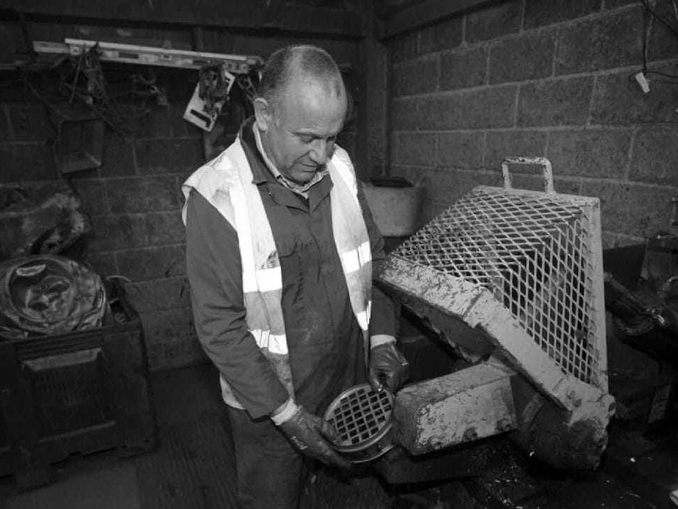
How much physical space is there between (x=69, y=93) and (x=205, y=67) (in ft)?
2.41

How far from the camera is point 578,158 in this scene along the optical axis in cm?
190

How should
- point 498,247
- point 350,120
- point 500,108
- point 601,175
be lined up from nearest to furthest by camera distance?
1. point 498,247
2. point 601,175
3. point 500,108
4. point 350,120

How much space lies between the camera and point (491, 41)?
7.40ft

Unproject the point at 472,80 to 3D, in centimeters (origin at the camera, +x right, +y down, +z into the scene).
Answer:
(71, -92, 240)

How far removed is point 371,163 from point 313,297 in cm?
209

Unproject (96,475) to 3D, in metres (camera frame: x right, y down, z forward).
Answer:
(-1.17, 1.06, 2.16)

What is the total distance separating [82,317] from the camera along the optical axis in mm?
2058

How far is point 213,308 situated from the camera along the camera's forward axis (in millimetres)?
1160

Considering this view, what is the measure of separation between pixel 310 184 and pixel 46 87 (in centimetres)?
202

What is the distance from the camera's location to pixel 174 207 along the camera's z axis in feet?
9.53

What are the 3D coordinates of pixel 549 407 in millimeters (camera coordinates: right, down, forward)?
(523, 379, 1118)

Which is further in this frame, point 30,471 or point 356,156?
point 356,156

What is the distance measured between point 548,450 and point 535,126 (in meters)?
1.48

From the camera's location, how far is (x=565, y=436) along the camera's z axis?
1.07 metres

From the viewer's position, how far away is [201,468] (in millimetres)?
2204

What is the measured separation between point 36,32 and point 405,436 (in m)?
2.75

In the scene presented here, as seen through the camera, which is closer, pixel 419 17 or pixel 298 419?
pixel 298 419

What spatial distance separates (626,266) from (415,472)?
42.7 inches

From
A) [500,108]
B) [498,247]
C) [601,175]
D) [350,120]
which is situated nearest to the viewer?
[498,247]

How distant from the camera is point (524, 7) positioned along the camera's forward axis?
6.74 ft

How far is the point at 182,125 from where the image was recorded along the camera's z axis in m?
2.80
